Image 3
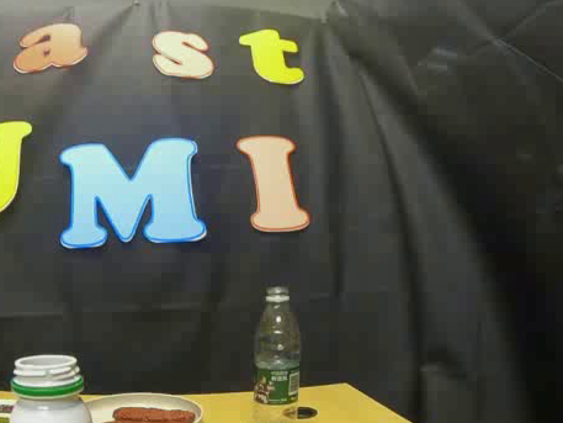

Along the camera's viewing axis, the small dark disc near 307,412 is 555 millimeters out.
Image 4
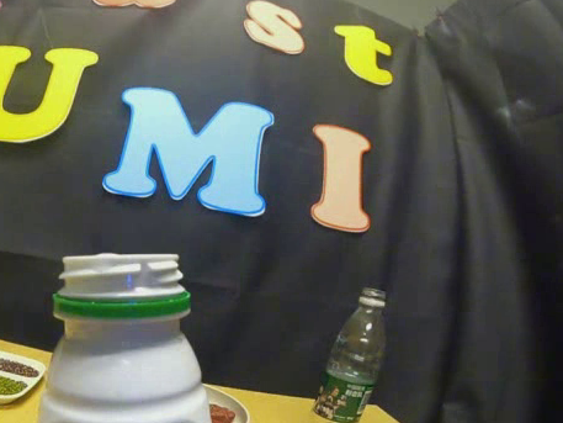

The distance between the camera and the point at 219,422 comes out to 369 millimeters.
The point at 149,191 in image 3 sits 887 millimeters from the camera.
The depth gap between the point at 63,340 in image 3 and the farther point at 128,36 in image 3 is 297 millimeters.
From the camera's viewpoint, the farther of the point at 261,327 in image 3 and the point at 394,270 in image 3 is the point at 394,270 in image 3.
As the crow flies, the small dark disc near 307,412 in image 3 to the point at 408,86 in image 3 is 1002 millimeters.
